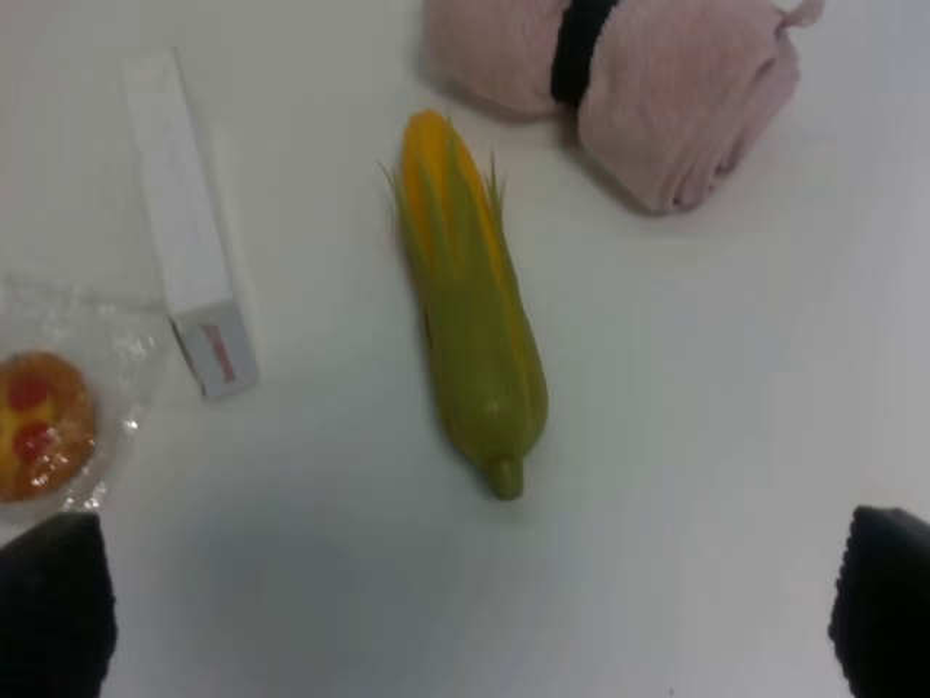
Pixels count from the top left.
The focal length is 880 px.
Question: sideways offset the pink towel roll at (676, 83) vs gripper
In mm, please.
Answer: right by 96 mm

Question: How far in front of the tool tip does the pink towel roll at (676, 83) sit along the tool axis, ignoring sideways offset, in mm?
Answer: 294 mm

